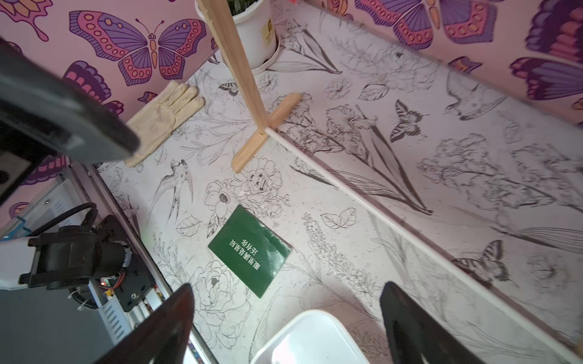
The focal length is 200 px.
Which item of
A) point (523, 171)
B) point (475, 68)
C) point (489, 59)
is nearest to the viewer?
point (523, 171)

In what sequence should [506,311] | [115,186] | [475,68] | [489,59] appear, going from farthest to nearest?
1. [115,186]
2. [475,68]
3. [489,59]
4. [506,311]

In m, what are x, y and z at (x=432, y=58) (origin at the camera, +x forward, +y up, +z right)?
(0.467, 0.255, 0.333)

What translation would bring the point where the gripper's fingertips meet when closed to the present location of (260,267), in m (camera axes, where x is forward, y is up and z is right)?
(0.289, -0.106, -0.049)

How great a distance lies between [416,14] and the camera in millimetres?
445

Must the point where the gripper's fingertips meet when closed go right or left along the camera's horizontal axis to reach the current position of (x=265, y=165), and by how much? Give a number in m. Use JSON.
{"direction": "left", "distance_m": 0.047}

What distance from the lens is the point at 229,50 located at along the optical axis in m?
0.265

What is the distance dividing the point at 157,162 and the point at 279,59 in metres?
0.394

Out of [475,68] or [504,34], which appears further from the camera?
[475,68]

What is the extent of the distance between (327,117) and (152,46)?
18.94 inches

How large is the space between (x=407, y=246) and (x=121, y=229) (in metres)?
0.582

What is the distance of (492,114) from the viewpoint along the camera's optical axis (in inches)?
15.74

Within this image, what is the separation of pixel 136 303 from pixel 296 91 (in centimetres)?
53.8

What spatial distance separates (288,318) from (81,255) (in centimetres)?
35.2

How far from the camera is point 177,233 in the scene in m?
0.436

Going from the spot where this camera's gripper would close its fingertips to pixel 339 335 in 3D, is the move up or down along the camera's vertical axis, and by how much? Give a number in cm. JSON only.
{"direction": "down", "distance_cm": 18.6}

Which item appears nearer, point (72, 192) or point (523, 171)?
point (523, 171)

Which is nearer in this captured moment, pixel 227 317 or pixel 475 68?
pixel 227 317

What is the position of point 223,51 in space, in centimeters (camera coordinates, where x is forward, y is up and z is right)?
(26.6, 15.4, -8.2)

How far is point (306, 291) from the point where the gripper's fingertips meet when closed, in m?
0.299

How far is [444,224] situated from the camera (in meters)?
0.357

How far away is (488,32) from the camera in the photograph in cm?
38.3

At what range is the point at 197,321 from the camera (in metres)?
0.375

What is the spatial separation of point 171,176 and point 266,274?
30.9cm

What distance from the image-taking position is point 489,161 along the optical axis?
37.5 centimetres

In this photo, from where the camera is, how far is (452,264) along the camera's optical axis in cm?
31.4

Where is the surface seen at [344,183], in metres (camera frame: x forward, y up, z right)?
(0.382, -0.009, 0.108)
